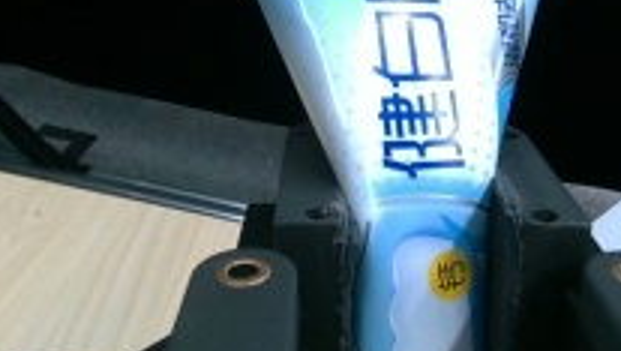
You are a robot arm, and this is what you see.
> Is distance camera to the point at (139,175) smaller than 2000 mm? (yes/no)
Yes
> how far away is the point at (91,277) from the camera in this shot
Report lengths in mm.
389
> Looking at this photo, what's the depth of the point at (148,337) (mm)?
361
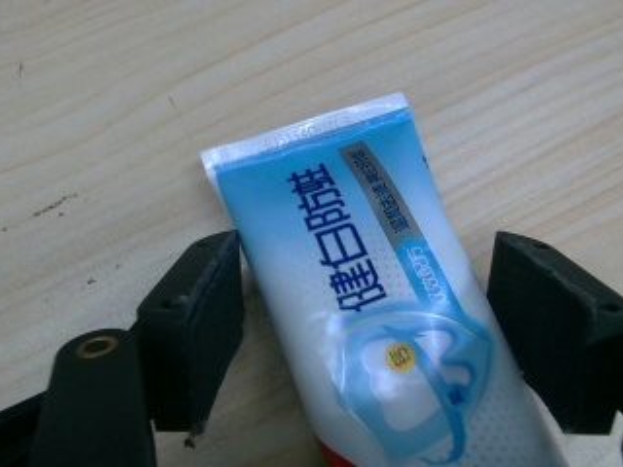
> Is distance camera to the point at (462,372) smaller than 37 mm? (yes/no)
No
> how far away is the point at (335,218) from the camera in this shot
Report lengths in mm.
94
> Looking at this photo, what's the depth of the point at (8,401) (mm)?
104
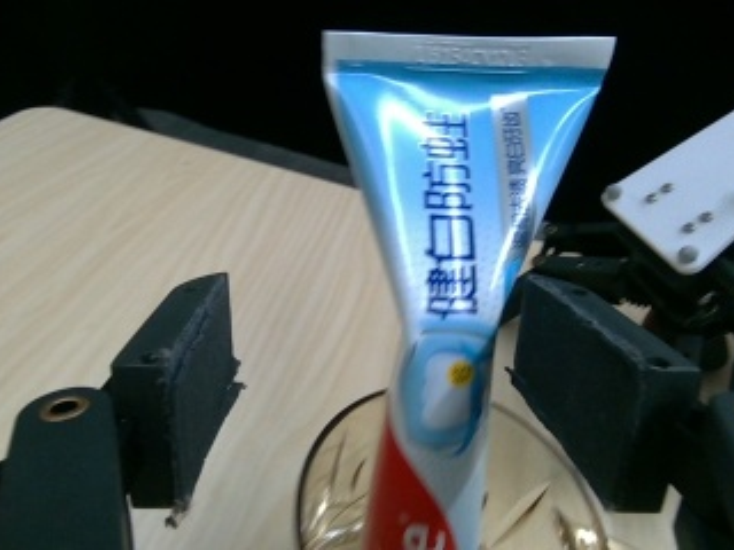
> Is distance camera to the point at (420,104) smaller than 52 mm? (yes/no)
No
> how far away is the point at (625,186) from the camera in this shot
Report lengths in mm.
228
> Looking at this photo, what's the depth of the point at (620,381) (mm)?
76
